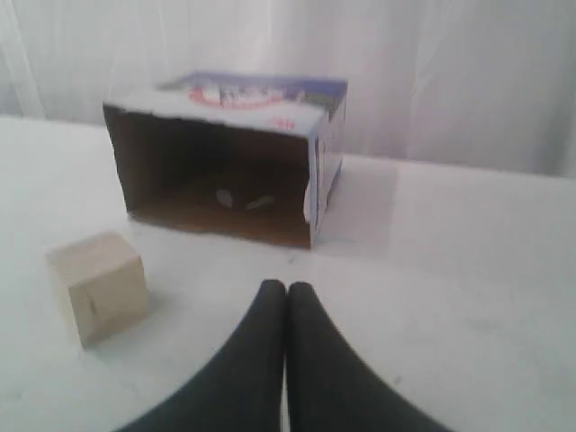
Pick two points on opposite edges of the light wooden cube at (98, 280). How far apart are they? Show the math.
Physical size ~ 8.6 cm
Endpoints: (84, 240), (117, 331)
Size in the image = sqrt((117 - 84)**2 + (331 - 240)**2) = 97 px
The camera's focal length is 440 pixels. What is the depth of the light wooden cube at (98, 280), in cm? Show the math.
Distance = focal length * physical size / size in the image = 440 * 8.6 / 97 = 39.0 cm
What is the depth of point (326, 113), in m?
0.50
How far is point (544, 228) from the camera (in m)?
0.55
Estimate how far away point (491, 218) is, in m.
0.57
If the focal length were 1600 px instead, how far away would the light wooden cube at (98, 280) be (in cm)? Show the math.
Distance = focal length * physical size / size in the image = 1600 * 8.6 / 97 = 141.9 cm
